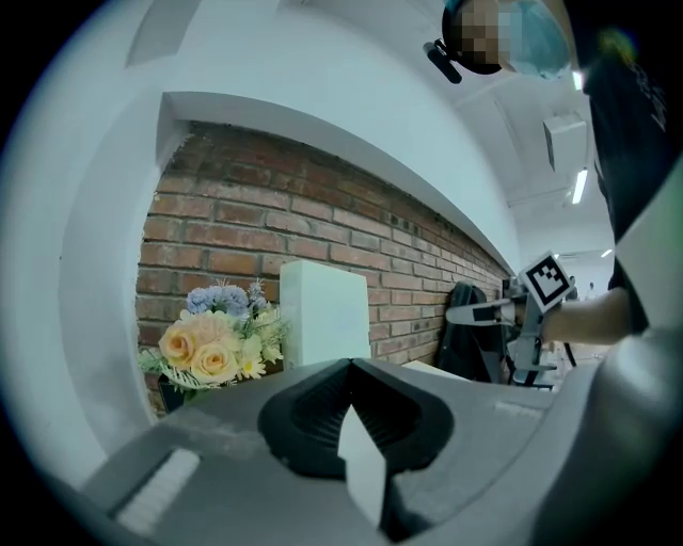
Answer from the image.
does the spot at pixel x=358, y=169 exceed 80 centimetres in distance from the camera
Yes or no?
no
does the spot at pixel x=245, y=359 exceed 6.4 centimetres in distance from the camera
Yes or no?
yes
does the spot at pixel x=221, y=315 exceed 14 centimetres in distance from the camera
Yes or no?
yes
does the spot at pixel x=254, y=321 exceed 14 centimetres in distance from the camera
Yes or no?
yes
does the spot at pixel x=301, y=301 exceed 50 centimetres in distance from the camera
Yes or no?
no
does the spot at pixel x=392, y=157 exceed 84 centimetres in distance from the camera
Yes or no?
no
